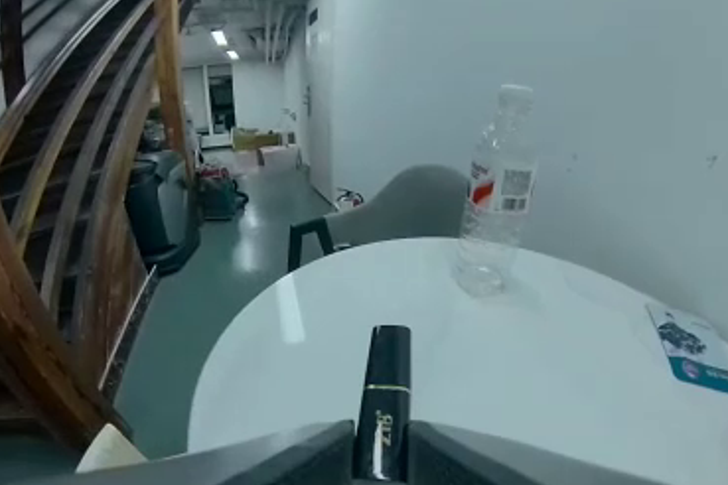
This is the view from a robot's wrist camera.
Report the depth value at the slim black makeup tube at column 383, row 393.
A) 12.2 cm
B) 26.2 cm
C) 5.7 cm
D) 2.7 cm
A
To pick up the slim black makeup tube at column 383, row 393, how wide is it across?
2.0 cm.
